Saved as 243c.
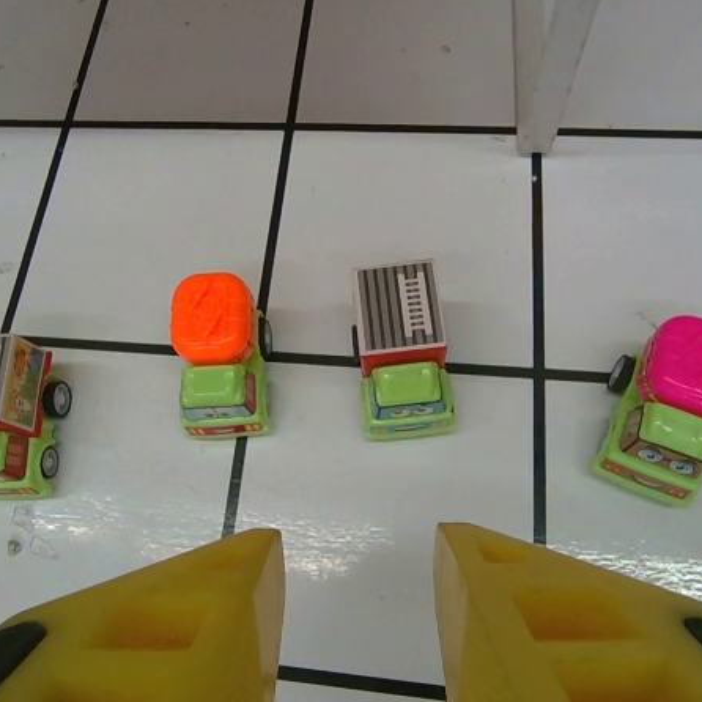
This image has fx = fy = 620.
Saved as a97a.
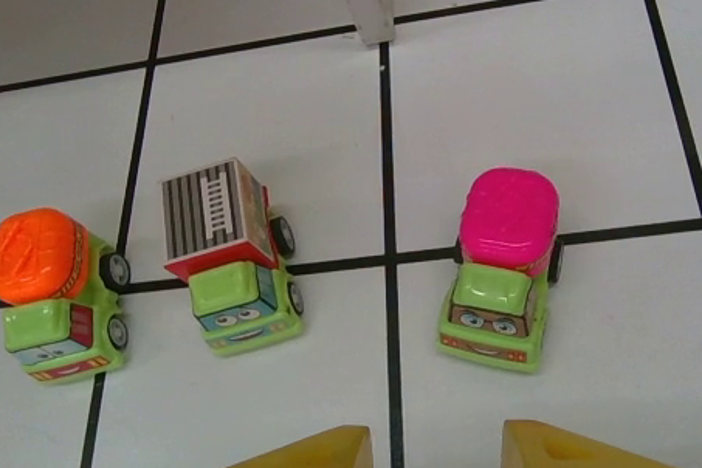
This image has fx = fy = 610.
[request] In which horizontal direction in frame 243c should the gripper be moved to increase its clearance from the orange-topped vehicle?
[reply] Right.
